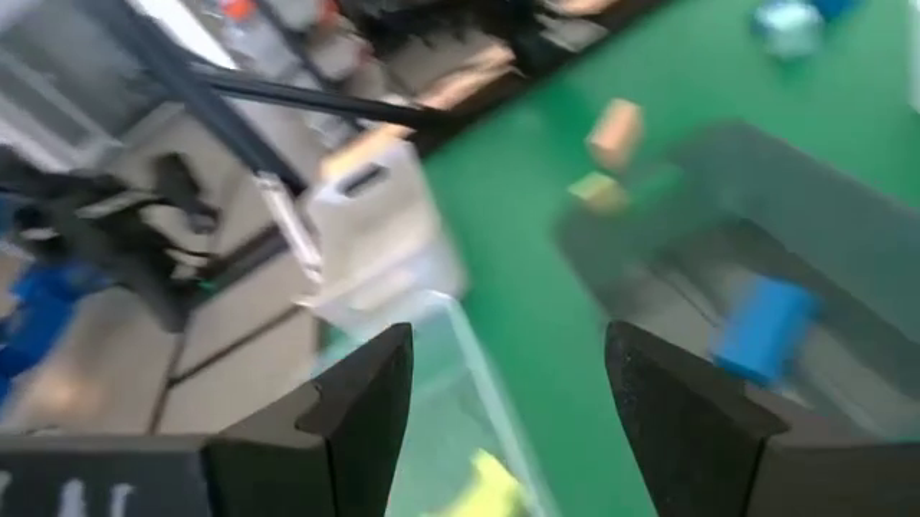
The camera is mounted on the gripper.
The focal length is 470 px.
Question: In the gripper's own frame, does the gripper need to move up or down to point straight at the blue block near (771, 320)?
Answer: Down

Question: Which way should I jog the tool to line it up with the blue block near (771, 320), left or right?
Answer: Right

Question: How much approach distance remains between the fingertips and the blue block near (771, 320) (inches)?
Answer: 5.4 inches

